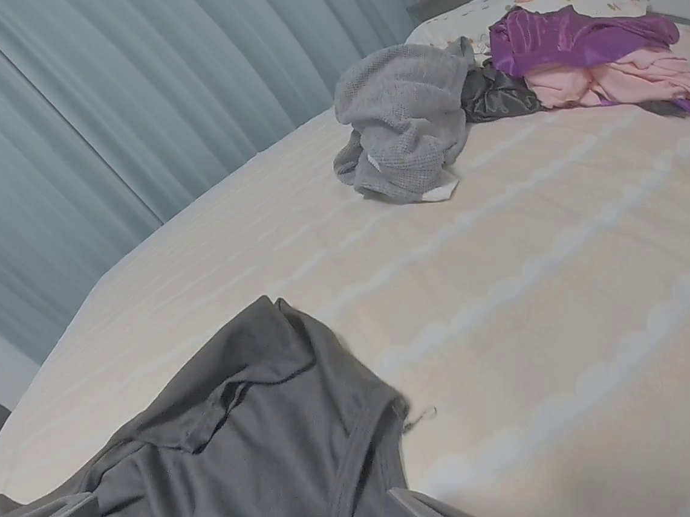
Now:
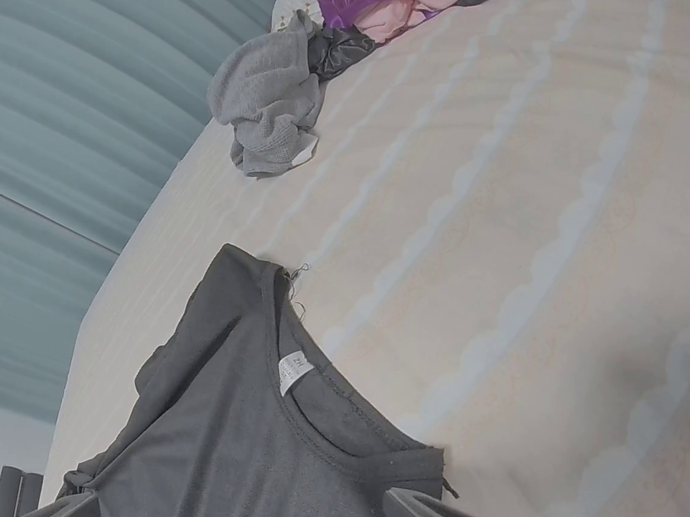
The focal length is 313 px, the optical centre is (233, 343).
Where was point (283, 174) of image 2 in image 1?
[405, 204]
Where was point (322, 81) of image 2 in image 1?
[469, 121]
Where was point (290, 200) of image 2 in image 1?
[412, 240]
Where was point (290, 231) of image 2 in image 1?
[408, 281]
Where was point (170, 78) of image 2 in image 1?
[278, 68]
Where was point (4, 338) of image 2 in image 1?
[20, 264]
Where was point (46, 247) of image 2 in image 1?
[93, 190]
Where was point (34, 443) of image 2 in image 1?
[12, 377]
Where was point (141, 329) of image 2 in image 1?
[163, 317]
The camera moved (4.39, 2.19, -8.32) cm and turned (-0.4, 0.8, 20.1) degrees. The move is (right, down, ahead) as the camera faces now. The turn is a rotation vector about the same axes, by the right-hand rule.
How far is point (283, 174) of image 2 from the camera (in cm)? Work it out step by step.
Match in image 1: (405, 204)
Lens distortion: too large to triangulate
Depth by eye ≈ 34.6 cm
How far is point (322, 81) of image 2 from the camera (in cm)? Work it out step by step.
Match in image 1: (469, 121)
Lens distortion: too large to triangulate
Depth by eye ≈ 36.8 cm
